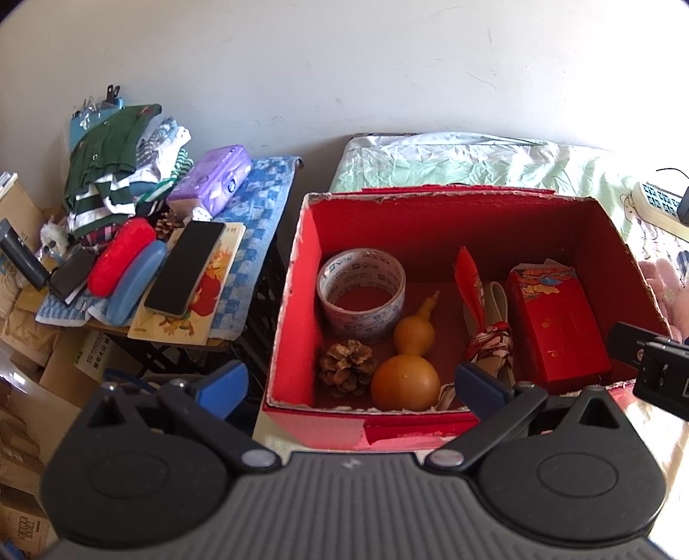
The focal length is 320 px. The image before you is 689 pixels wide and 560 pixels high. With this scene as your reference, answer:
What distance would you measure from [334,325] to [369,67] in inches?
19.75

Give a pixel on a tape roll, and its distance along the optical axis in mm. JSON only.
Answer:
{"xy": [361, 291], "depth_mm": 362}

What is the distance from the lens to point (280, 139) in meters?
0.661

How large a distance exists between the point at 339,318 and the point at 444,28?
0.542m

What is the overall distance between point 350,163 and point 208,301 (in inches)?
13.37

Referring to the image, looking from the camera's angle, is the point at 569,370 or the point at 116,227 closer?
the point at 569,370

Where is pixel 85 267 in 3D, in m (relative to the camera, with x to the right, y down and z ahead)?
(-0.525, -0.038, 0.461)

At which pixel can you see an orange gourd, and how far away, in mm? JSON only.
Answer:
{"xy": [407, 371], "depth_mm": 247}

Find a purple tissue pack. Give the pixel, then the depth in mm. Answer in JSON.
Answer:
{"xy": [211, 181], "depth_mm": 487}

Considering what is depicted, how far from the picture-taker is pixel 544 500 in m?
0.041

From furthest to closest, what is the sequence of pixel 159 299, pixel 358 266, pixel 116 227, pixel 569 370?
pixel 116 227 > pixel 159 299 > pixel 358 266 > pixel 569 370

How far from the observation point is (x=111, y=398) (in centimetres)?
7.0

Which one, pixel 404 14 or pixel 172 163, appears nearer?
pixel 404 14

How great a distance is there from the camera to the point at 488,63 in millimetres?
460

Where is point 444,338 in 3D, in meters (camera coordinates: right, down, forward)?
(0.090, 0.052, 0.318)

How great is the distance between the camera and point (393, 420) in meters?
0.160

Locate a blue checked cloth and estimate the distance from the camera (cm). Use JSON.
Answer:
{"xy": [259, 224], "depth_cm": 48.1}

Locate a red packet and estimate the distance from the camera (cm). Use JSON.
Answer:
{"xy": [558, 332], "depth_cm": 26.2}

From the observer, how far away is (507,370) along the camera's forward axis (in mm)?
259

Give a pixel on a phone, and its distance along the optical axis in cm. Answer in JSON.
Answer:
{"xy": [185, 267], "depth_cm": 41.6}

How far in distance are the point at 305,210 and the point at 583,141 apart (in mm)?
662

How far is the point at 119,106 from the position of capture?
20.69 inches

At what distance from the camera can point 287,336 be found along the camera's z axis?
207 millimetres
